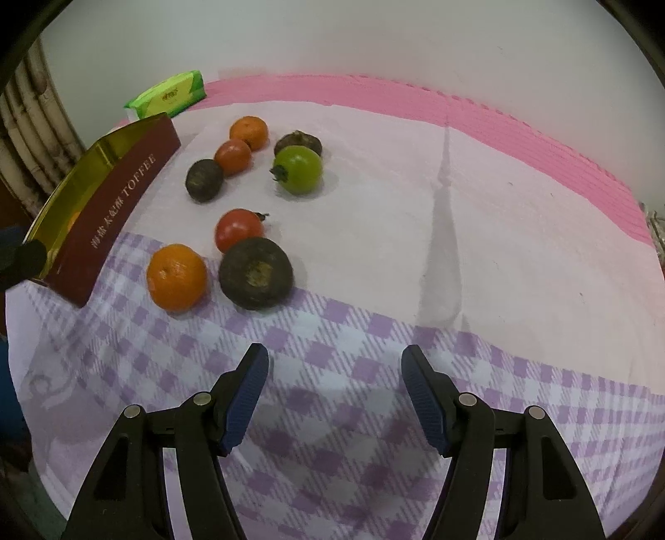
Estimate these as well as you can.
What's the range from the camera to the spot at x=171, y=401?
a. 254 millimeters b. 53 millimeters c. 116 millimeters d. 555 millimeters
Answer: c
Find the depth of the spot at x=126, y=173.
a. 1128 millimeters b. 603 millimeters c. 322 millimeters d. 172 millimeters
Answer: d
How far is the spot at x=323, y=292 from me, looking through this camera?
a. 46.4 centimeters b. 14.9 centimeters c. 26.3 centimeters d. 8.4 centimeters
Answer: b
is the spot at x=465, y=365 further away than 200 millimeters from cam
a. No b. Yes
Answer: a
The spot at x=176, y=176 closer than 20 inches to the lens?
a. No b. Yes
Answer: b
